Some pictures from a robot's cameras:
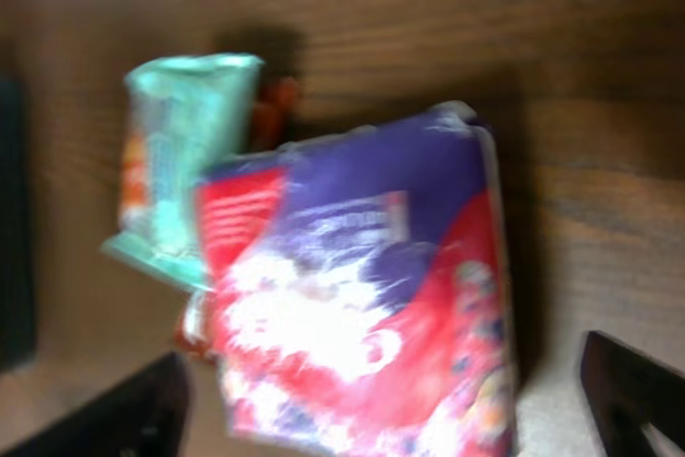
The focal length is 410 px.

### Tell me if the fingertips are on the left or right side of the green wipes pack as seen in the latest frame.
Right

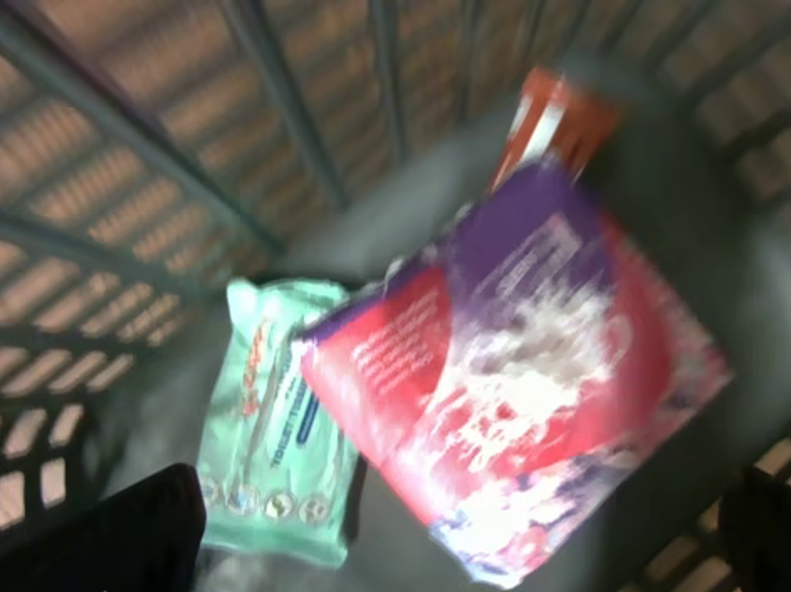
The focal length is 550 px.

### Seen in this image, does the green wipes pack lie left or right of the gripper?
Left

